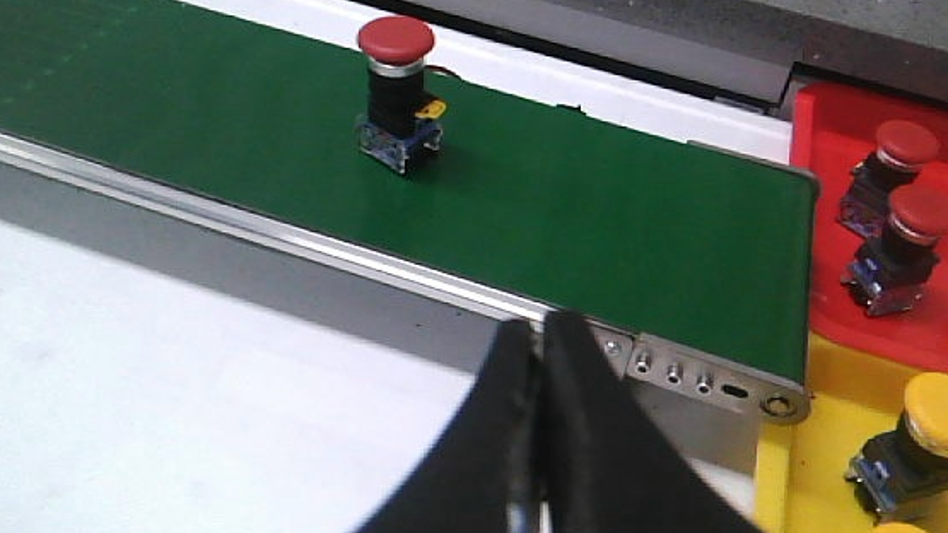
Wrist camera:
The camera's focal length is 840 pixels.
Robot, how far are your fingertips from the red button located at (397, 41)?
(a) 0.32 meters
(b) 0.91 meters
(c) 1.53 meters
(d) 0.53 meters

a

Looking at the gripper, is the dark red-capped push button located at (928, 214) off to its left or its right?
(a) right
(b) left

a

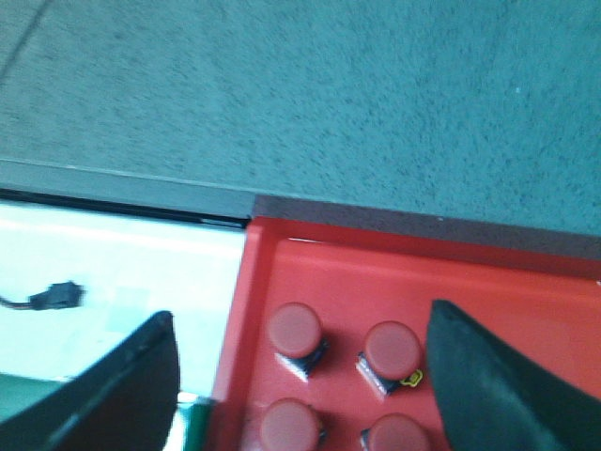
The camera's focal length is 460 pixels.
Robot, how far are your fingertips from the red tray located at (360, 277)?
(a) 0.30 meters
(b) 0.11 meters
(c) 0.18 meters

a

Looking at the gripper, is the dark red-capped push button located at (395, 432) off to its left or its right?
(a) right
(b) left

a

